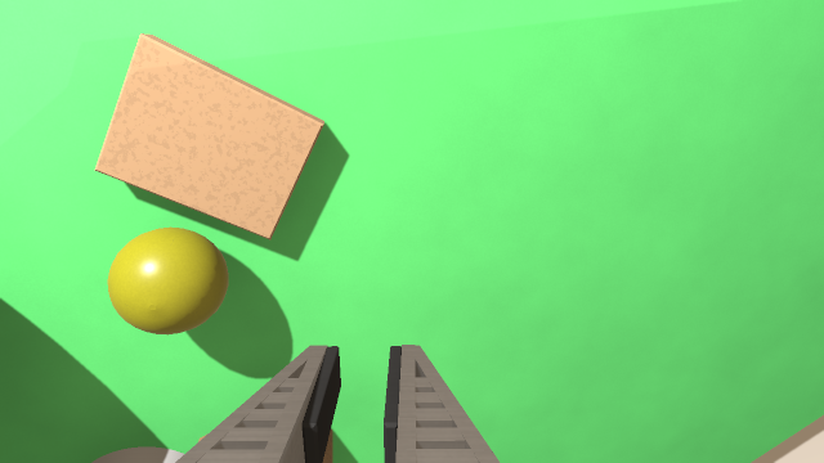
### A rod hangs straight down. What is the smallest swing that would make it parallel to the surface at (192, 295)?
around 53 degrees

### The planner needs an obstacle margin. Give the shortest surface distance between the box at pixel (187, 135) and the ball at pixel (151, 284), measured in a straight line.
around 0.8 centimetres

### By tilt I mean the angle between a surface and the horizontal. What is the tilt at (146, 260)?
around 48 degrees

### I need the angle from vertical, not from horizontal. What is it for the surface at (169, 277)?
around 56 degrees

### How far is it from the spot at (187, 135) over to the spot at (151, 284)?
around 5.3 centimetres

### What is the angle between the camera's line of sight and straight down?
around 23 degrees

